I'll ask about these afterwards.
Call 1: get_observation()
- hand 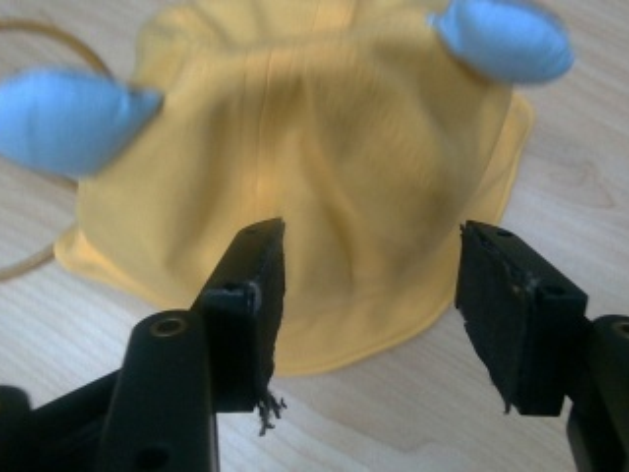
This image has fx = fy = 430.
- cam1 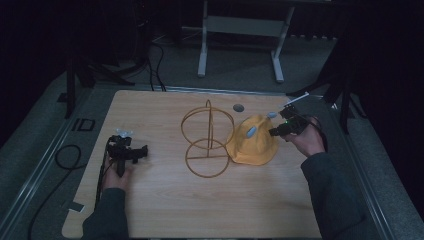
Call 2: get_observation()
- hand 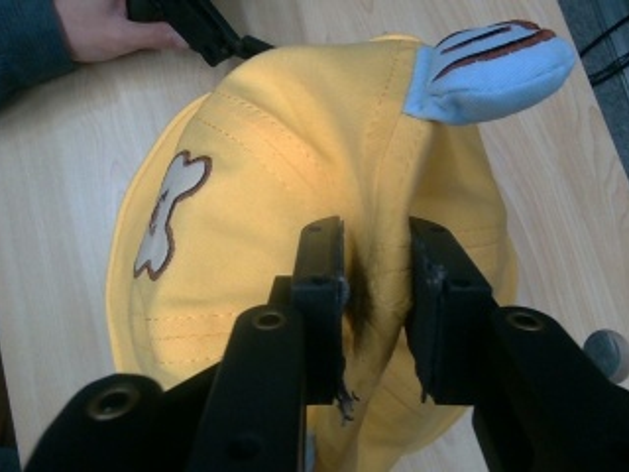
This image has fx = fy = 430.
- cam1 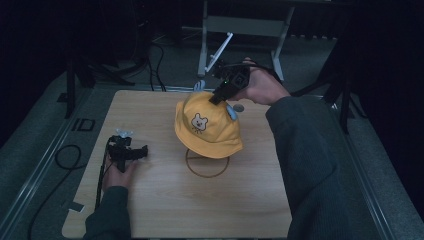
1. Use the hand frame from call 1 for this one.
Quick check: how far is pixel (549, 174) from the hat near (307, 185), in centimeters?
Close to 16.1 cm.
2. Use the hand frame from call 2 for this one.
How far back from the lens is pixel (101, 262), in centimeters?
About 38.1 cm from the camera.
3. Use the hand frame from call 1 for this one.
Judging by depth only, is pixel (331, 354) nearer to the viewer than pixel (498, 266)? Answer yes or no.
no
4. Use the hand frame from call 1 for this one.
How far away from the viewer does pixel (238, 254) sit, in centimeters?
I'd estimate 8.7 cm.
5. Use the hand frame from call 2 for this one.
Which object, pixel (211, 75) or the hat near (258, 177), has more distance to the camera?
Pixel (211, 75), I'd say.
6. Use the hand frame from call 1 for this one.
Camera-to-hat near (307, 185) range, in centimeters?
It's roughly 15.0 cm from the lens.
